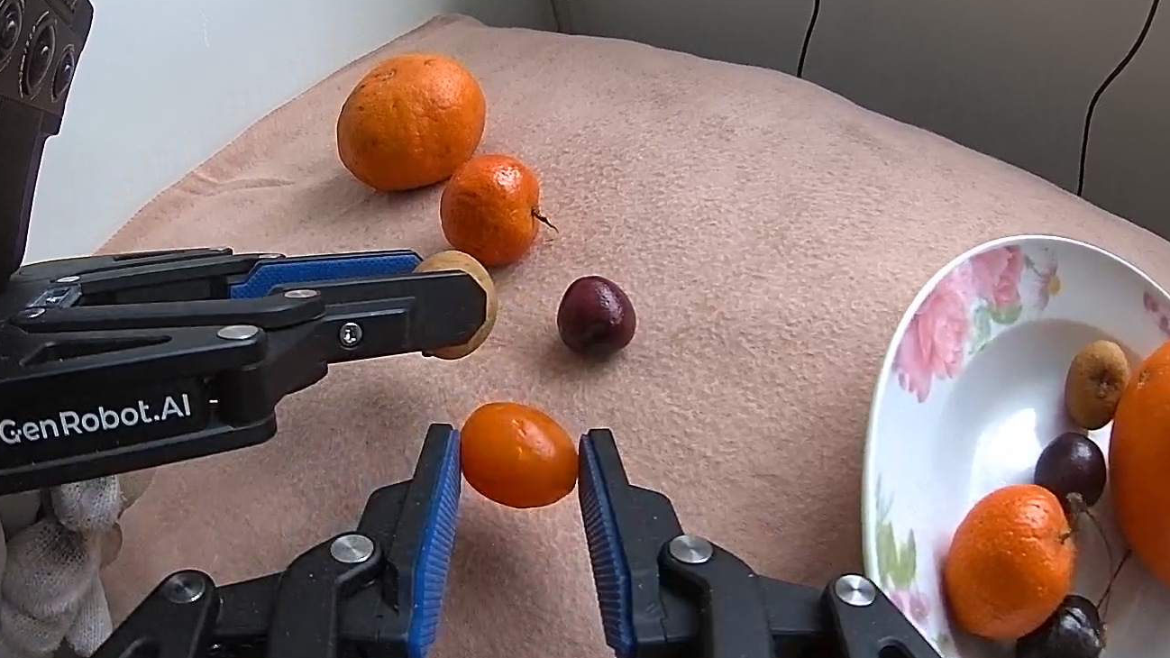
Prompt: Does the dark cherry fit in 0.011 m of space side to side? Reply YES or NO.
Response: NO

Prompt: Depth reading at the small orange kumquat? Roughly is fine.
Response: 0.12 m

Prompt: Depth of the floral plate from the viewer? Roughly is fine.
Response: 0.12 m

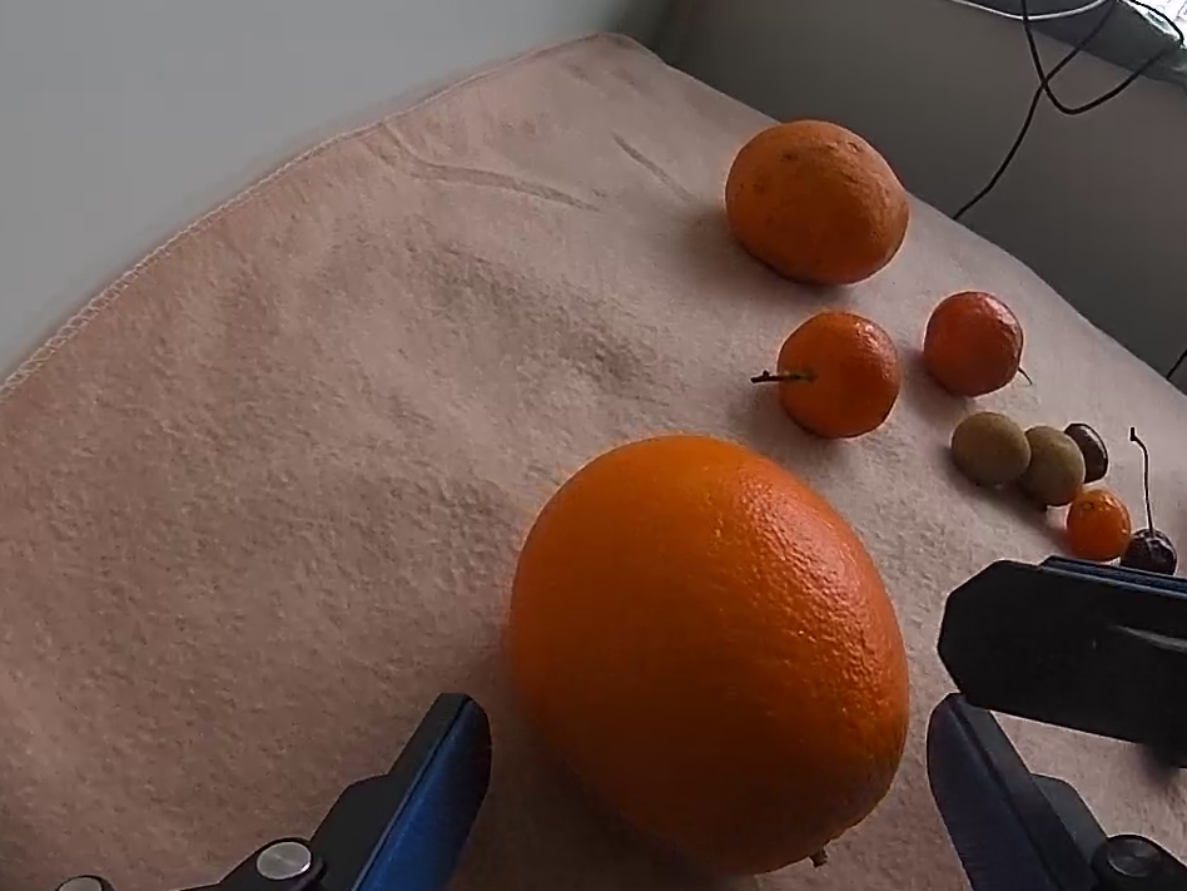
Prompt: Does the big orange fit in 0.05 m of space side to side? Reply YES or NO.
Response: NO

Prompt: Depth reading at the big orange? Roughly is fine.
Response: 0.10 m

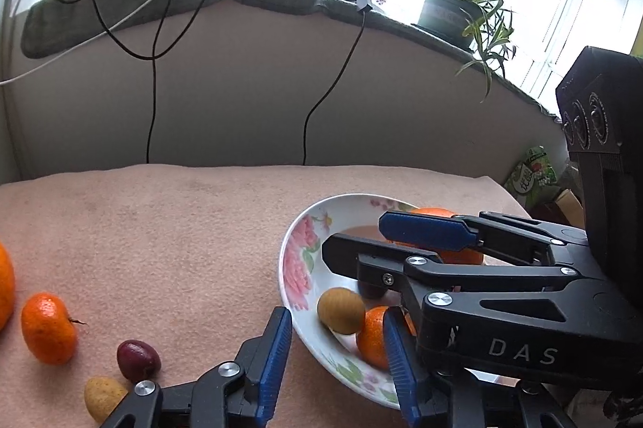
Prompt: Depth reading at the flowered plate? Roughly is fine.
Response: 0.17 m

